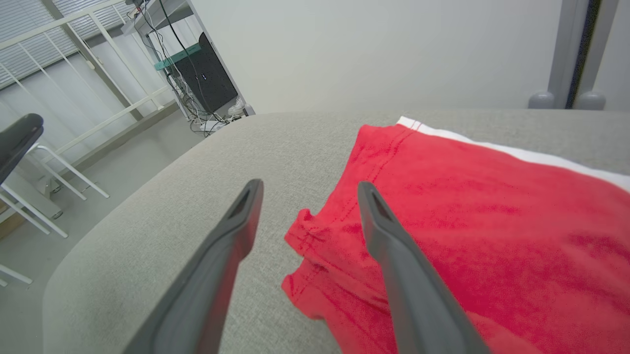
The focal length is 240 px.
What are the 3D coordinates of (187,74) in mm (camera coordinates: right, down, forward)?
(-940, -731, 1764)

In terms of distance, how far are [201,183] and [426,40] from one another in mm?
514

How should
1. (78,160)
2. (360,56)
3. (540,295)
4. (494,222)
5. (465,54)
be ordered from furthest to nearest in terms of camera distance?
(78,160), (360,56), (465,54), (494,222), (540,295)

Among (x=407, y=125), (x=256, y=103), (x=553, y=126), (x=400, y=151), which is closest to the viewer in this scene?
(x=400, y=151)

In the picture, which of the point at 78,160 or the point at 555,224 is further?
the point at 78,160

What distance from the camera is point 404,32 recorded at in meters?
0.508

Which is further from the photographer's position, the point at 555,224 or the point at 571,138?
the point at 571,138

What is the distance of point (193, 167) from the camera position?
0.417 metres

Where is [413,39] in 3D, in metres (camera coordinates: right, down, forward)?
(0.212, -0.286, 0.505)

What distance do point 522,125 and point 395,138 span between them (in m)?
0.156

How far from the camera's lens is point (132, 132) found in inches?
104.09

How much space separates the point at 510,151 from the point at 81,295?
1.428 feet

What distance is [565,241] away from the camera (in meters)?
0.088

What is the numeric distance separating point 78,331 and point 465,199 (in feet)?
1.175

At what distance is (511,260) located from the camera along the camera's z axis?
0.088 m

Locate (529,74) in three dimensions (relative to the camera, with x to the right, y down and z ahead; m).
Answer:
(0.398, -0.182, 0.427)

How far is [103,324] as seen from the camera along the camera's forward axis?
21.6cm

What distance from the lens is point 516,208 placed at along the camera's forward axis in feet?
0.356

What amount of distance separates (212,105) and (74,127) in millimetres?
1631

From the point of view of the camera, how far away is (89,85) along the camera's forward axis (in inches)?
90.83

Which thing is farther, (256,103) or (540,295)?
(256,103)

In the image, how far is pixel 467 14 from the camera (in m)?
0.425

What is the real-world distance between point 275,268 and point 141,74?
121.20 inches
